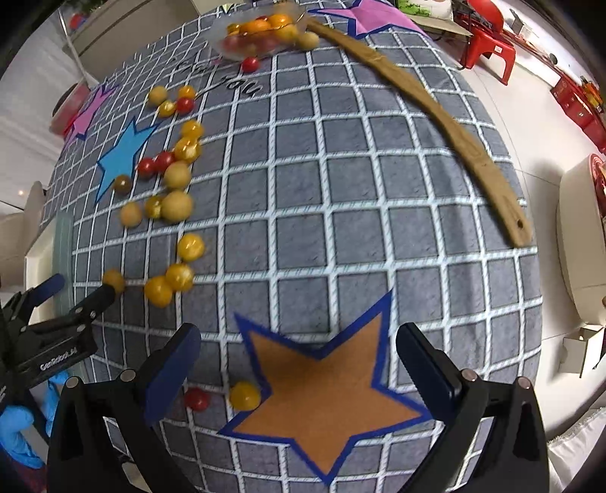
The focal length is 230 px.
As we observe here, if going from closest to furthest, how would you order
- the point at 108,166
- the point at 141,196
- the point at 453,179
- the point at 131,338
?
the point at 453,179
the point at 131,338
the point at 141,196
the point at 108,166

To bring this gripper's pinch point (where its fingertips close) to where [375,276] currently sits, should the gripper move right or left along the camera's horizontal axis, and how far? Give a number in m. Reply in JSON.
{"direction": "right", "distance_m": 0.050}

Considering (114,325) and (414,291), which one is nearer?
(414,291)

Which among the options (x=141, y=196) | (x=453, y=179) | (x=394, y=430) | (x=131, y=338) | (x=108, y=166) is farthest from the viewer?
(x=108, y=166)

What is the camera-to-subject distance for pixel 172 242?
0.174 meters

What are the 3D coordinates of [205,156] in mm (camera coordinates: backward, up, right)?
(-183, 92, -83)

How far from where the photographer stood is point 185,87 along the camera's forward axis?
188mm

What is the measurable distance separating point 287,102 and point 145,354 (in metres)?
0.263

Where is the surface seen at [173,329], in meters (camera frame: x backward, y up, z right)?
(-0.163, -0.057, -0.100)

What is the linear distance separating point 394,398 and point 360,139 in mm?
193

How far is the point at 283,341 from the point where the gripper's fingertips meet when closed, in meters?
0.029

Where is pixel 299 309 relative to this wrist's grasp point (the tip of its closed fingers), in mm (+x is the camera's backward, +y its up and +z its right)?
(-21, 3, 0)

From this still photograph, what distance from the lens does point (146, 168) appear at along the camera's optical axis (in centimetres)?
17.8

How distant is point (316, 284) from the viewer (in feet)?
0.496

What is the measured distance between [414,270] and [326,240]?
63 millimetres

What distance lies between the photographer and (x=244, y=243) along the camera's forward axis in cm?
16.3

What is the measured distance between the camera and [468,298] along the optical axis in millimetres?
130

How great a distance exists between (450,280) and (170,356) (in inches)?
6.61

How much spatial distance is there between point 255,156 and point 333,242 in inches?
3.71

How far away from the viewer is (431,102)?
0.149 metres

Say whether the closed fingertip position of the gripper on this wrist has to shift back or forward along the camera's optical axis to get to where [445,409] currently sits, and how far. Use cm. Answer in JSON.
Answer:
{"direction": "back", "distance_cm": 7.3}

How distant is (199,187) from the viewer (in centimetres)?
17.8

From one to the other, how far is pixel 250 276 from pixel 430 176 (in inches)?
6.02

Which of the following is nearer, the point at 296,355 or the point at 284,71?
the point at 296,355

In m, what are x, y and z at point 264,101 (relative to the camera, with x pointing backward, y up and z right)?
(-0.184, 0.151, -0.032)

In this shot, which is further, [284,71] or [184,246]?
[284,71]

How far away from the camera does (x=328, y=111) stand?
0.171 meters
